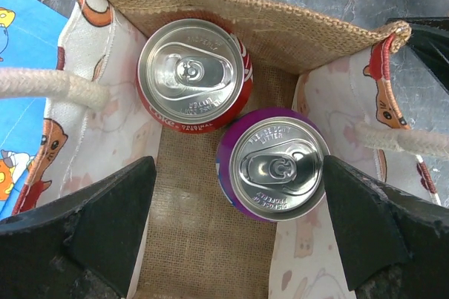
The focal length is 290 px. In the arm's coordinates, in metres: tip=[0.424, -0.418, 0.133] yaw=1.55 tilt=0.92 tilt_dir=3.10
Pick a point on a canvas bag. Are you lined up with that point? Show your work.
Canvas bag: pixel (208, 253)
Going straight down, the gripper lands at: (237, 159)
Offset right in the picture ~ -0.024 m
Offset up in the picture ~ -0.094 m
Picture right, in the arm's axes = (cos(yaw), sin(yaw)) = (cos(1.55), sin(1.55)) = (0.021, 1.000)
Picture up, in the arm's axes = (-sin(yaw), cos(yaw)) = (-1.000, 0.021)
Move = offset right * picture right + offset up * picture up = -0.024 * (0.021, 1.000) + (-0.094) * (-1.000, 0.021) = (0.093, -0.026) m
New position = tip + move = (0.424, -0.418) + (0.093, -0.026) = (0.517, -0.444) m
Length of the move = sqrt(0.093**2 + (-0.026)**2) = 0.097 m
Lined up (within 0.02 m)? 0.097 >= 0.02, so no
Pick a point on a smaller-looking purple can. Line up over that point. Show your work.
Smaller-looking purple can: pixel (272, 150)
Going straight down, the gripper lands at: (237, 159)
Offset right in the picture ~ 0.019 m
Offset up in the picture ~ 0.004 m
Picture right, in the arm's axes = (cos(yaw), sin(yaw)) = (cos(1.55), sin(1.55)) = (0.021, 1.000)
Picture up, in the arm's axes = (-sin(yaw), cos(yaw)) = (-1.000, 0.021)
Move = offset right * picture right + offset up * picture up = 0.019 * (0.021, 1.000) + 0.004 * (-1.000, 0.021) = (-0.004, 0.019) m
New position = tip + move = (0.424, -0.418) + (-0.004, 0.019) = (0.420, -0.399) m
Length of the move = sqrt((-0.004)**2 + 0.019**2) = 0.019 m
Lined up already (within 0.02 m)? 0.019 < 0.02, so yes
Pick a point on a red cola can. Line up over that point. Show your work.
Red cola can: pixel (195, 67)
Going straight down, the gripper lands at: (237, 159)
Offset right in the picture ~ -0.021 m
Offset up in the picture ~ 0.048 m
Picture right, in the arm's axes = (cos(yaw), sin(yaw)) = (cos(1.55), sin(1.55)) = (0.021, 1.000)
Picture up, in the arm's axes = (-sin(yaw), cos(yaw)) = (-1.000, 0.021)
Move = offset right * picture right + offset up * picture up = -0.021 * (0.021, 1.000) + 0.048 * (-1.000, 0.021) = (-0.048, -0.020) m
New position = tip + move = (0.424, -0.418) + (-0.048, -0.020) = (0.376, -0.438) m
Length of the move = sqrt((-0.048)**2 + (-0.020)**2) = 0.052 m
Lined up already (within 0.02 m)? 0.052 >= 0.02, so no
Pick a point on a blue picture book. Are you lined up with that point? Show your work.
Blue picture book: pixel (30, 26)
Going straight down, the gripper lands at: (237, 159)
Offset right in the picture ~ -0.177 m
Offset up in the picture ~ 0.107 m
Picture right, in the arm's axes = (cos(yaw), sin(yaw)) = (cos(1.55), sin(1.55)) = (0.021, 1.000)
Picture up, in the arm's axes = (-sin(yaw), cos(yaw)) = (-1.000, 0.021)
Move = offset right * picture right + offset up * picture up = -0.177 * (0.021, 1.000) + 0.107 * (-1.000, 0.021) = (-0.111, -0.175) m
New position = tip + move = (0.424, -0.418) + (-0.111, -0.175) = (0.313, -0.593) m
Length of the move = sqrt((-0.111)**2 + (-0.175)**2) = 0.207 m
Lined up (within 0.02 m)? 0.207 >= 0.02, so no
